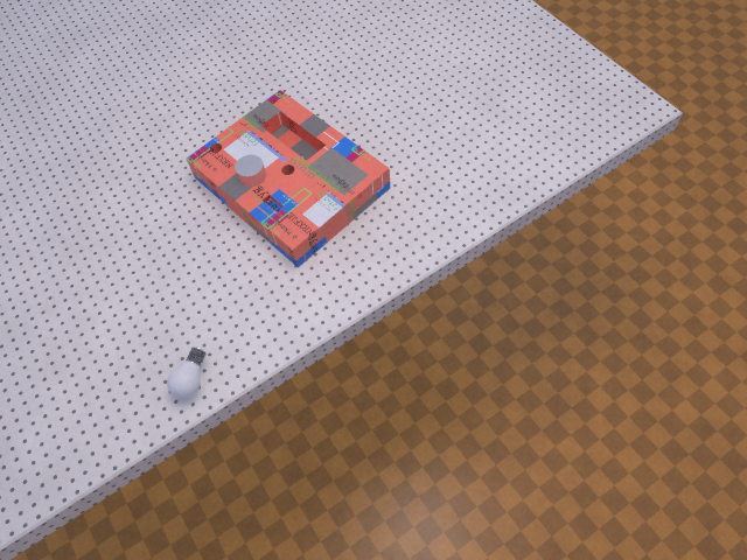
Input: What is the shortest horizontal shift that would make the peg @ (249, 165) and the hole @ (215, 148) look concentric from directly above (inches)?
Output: about 2.2 inches
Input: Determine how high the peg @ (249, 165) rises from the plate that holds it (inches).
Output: about 0.6 inches
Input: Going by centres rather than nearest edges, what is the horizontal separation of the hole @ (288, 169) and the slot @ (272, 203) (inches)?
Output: about 1.6 inches
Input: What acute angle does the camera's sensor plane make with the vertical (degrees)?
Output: about 60 degrees
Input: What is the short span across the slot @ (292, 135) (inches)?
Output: about 1.1 inches
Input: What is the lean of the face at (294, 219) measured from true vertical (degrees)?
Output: about 90 degrees
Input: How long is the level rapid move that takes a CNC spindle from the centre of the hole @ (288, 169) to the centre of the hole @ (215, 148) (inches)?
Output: about 3.2 inches
